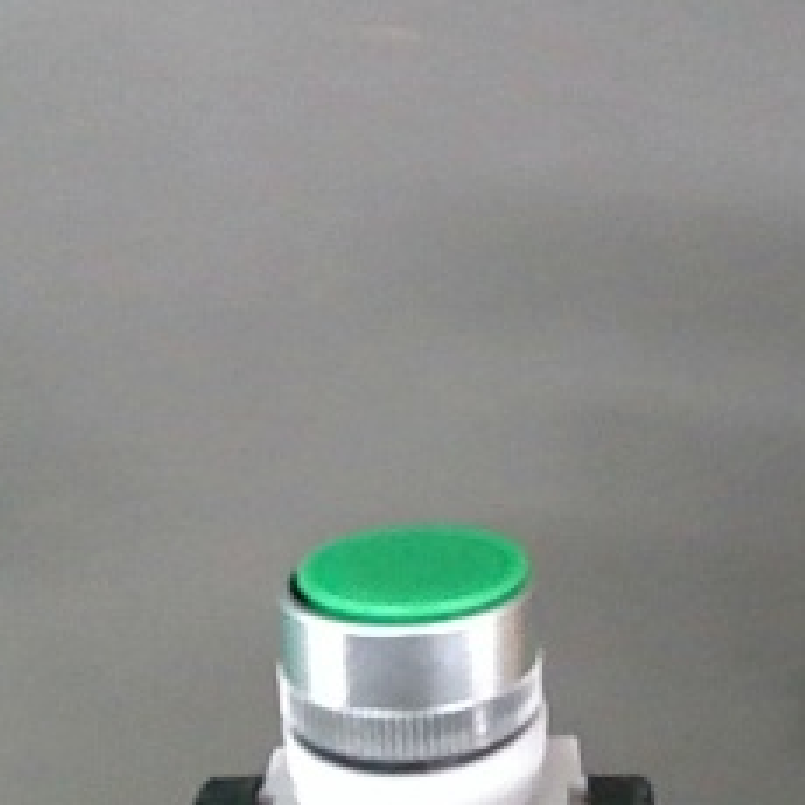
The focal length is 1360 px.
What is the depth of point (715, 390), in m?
0.340
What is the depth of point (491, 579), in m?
0.145
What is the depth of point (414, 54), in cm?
31.6
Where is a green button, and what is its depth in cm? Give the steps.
Position in the image: (407, 575)
Opposite edges: (295, 575), (526, 575)
Apparent size = 526 - 295 = 231 px
Real size ≈ 2.5 cm
Distance from the camera = focal length × real size / apparent size = 1360 × 2.5 / 231 = 14.7 cm
